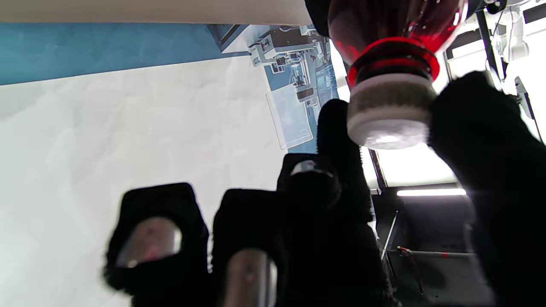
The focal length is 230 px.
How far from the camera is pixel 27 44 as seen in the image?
1.251 ft

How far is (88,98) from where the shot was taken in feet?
1.453

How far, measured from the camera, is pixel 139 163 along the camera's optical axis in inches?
19.68

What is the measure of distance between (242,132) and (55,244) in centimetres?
48.2

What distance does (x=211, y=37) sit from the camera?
65.4 centimetres

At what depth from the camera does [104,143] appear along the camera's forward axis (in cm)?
45.5

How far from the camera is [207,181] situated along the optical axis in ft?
2.032

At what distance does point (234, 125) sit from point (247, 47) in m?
0.273

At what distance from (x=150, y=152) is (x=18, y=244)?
250 mm

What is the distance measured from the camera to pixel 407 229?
2.907 metres

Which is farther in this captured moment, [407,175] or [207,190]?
[407,175]

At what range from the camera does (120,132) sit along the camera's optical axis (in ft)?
1.571

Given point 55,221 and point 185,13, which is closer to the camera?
point 55,221

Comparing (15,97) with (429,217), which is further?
(429,217)

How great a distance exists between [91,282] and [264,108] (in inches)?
24.66

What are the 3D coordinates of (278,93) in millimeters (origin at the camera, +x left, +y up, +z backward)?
(0, 217, -873)

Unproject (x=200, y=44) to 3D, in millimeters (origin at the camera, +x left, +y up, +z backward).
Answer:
(211, 290, -627)
